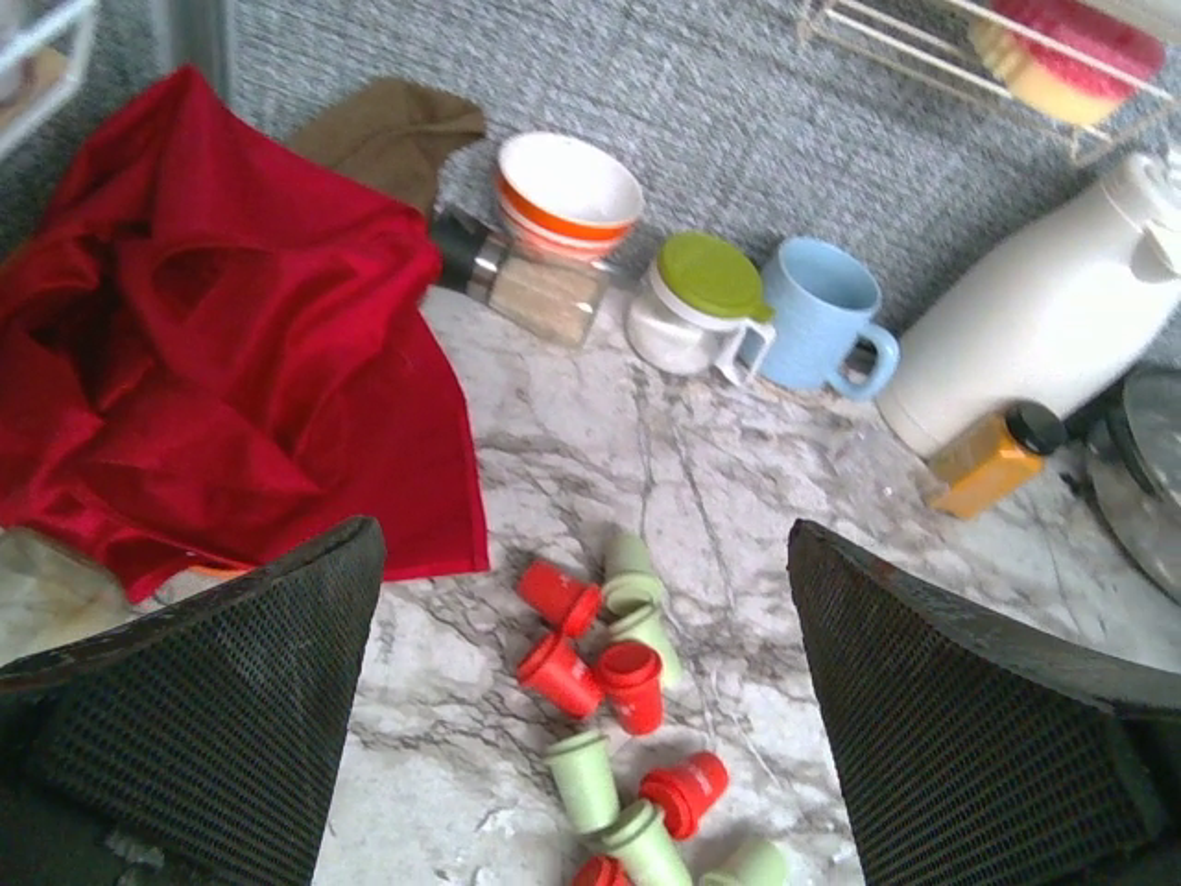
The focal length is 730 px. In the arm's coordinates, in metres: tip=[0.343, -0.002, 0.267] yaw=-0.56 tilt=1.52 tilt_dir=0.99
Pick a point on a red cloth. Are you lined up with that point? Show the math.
Red cloth: pixel (227, 379)
Going straight down, the gripper lands at: (402, 787)
Offset right in the picture ≈ -0.122 m
Offset up in the picture ≈ 0.170 m
Picture right, in the arm's axes = (cos(yaw), sin(yaw)) = (cos(-0.56), sin(-0.56)) = (0.847, -0.531)
Picture up, in the arm's axes = (-sin(yaw), cos(yaw)) = (0.531, 0.847)
Move = offset right × picture right + offset up × picture up = -0.122 × (0.847, -0.531) + 0.170 × (0.531, 0.847) = (-0.013, 0.209) m
Target = tip + move = (0.343, -0.002) + (-0.013, 0.209) = (0.330, 0.207) m
Length of the move = √((-0.013)² + 0.209²) = 0.209 m
Lined up (within 0.02 m)? 0.209 ≥ 0.02, so no
